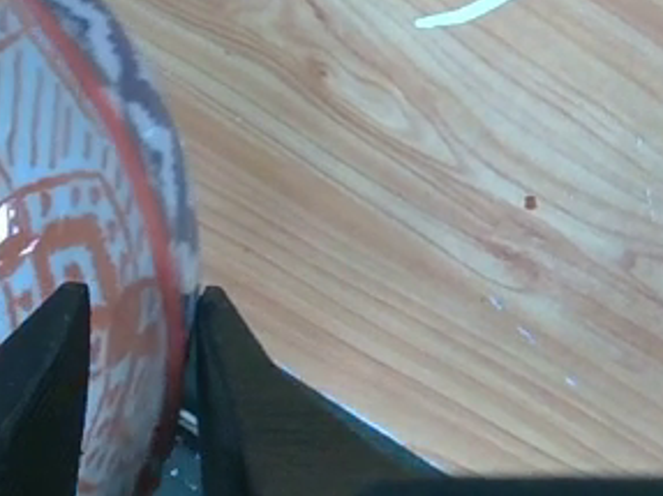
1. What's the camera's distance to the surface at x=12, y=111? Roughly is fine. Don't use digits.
Sixteen centimetres.
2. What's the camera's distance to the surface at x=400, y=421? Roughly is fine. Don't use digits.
Twenty-eight centimetres.
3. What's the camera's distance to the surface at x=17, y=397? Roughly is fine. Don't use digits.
Nine centimetres.
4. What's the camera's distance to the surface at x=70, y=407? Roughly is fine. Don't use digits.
Eleven centimetres.
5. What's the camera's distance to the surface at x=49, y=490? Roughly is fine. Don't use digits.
Ten centimetres.
